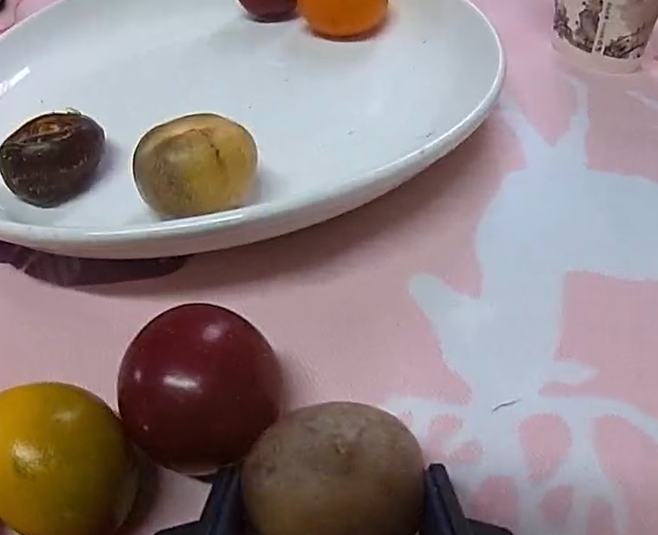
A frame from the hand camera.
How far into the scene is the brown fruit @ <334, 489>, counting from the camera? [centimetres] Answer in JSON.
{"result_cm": 10.1}
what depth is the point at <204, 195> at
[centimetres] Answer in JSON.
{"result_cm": 15.9}
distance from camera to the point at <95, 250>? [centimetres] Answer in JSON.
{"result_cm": 14.6}
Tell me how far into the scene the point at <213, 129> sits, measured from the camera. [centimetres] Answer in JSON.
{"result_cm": 16.2}
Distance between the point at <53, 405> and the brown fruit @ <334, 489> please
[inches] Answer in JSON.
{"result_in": 2.5}
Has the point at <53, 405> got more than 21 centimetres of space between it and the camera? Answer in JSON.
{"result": false}
